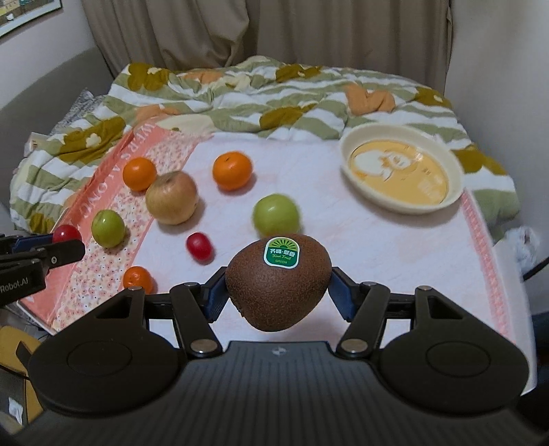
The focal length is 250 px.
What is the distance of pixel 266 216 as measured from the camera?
27.5cm

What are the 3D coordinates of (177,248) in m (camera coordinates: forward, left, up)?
(0.306, 0.128, -0.047)

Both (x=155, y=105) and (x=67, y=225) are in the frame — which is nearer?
(x=67, y=225)

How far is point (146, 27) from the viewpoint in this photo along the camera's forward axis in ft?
3.59

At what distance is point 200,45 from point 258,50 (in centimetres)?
33.6

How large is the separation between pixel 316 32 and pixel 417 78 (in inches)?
25.96

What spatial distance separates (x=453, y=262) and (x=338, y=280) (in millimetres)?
235

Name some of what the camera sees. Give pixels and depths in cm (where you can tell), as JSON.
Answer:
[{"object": "white cloth", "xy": [377, 247], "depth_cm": 28.6}, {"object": "bed", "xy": [240, 86]}, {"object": "kiwi", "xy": [278, 285], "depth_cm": 11.3}]

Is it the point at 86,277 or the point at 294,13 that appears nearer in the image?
the point at 86,277

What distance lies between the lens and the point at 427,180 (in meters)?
0.34

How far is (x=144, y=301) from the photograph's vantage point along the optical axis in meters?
0.08

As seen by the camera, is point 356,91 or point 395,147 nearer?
point 395,147

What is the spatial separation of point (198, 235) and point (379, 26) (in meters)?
1.44

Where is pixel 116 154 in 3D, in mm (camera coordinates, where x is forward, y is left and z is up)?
(442, 332, 116)

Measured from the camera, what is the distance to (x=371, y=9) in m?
0.97

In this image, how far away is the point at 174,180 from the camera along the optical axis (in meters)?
0.30

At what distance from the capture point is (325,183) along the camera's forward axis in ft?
1.19

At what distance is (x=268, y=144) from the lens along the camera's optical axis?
0.43m
